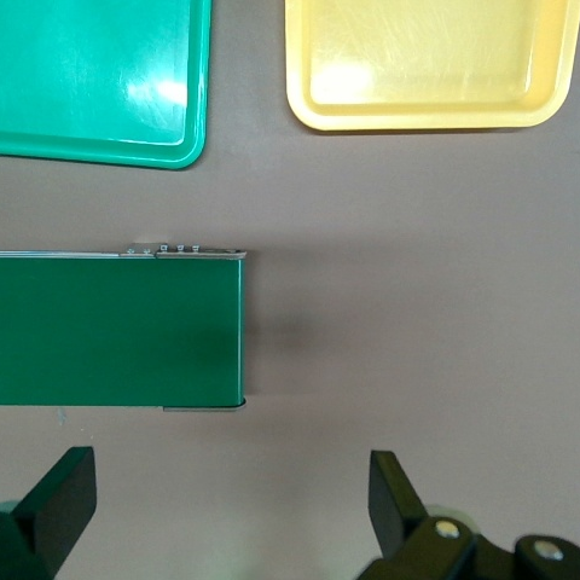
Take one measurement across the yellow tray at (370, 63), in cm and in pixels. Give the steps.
Real span ≈ 26.3 cm
Opposite edges: (286, 65), (572, 65)
Span in pixels = 572 - 286 = 286 px
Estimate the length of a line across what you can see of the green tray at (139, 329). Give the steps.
Real span ≈ 14.9 cm
Opposite edges: (61, 253), (61, 404)
Span in pixels = 404 - 253 = 151 px
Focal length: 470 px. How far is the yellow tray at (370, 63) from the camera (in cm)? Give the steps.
Distance = focal length * real span / span in pixels = 470 * 26.3 / 286 = 43.2 cm
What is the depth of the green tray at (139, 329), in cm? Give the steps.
Distance = focal length * real span / span in pixels = 470 * 14.9 / 151 = 46.4 cm
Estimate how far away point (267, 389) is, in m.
0.536
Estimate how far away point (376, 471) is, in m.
0.138
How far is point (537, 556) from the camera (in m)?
0.094
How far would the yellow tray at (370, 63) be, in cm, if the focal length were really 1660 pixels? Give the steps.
Distance = focal length * real span / span in pixels = 1660 * 26.3 / 286 = 152.7 cm
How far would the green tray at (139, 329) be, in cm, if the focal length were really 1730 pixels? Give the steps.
Distance = focal length * real span / span in pixels = 1730 * 14.9 / 151 = 170.7 cm
